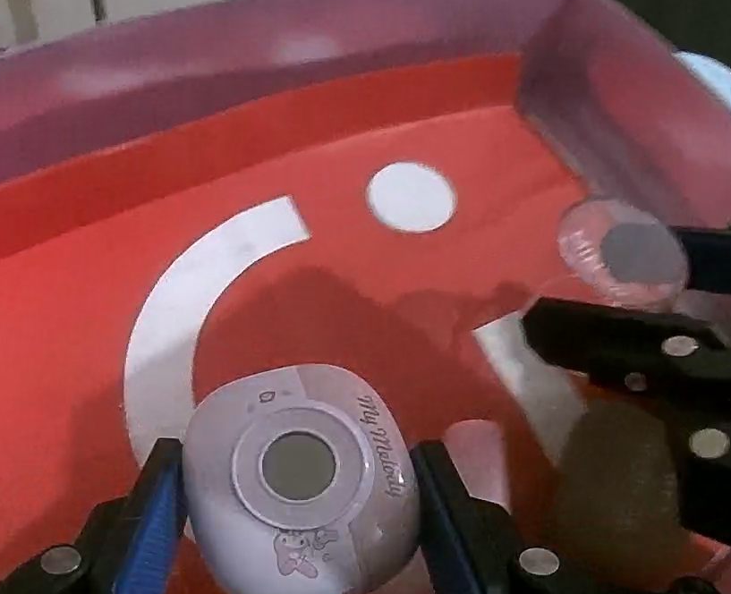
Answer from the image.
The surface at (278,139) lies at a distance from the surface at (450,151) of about 0.069 m.
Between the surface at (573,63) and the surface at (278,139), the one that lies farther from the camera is the surface at (573,63).
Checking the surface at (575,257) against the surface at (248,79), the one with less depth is the surface at (575,257).
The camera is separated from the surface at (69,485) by 0.128 m.
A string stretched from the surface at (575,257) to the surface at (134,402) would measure 0.126 m.
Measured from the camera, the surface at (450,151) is 0.215 m away.
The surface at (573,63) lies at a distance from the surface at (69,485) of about 0.258 m.
